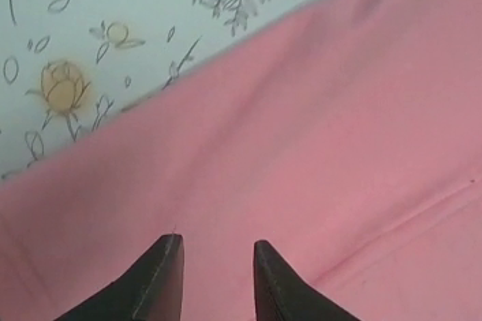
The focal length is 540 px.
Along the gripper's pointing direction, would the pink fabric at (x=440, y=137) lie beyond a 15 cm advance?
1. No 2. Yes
1.
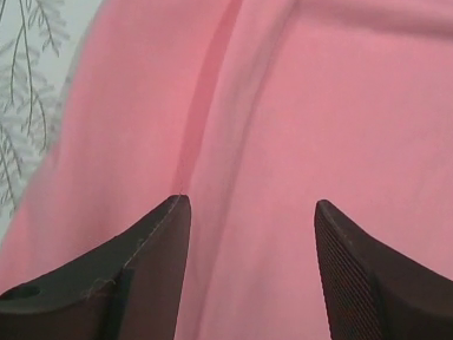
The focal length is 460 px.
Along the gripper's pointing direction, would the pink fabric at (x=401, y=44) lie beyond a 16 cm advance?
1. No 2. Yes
1.
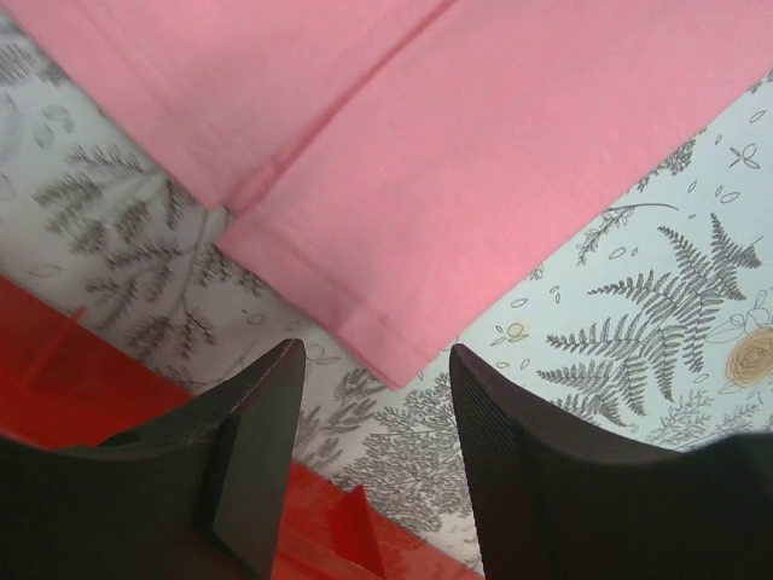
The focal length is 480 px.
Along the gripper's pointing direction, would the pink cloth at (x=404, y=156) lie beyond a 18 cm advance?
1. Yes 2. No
2.
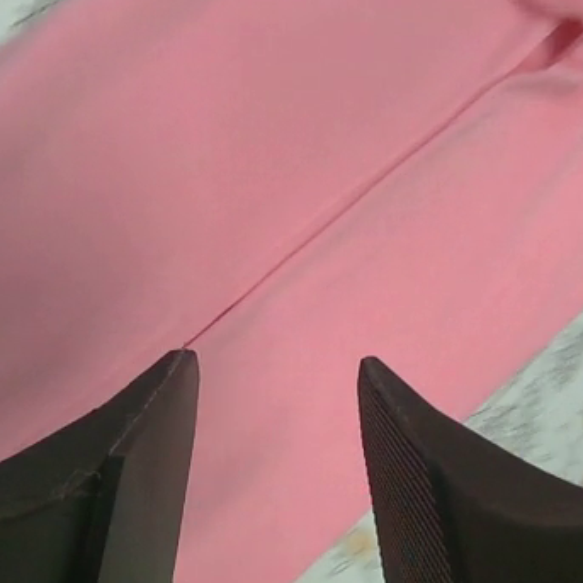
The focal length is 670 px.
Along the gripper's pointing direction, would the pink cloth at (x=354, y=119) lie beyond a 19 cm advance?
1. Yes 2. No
2.
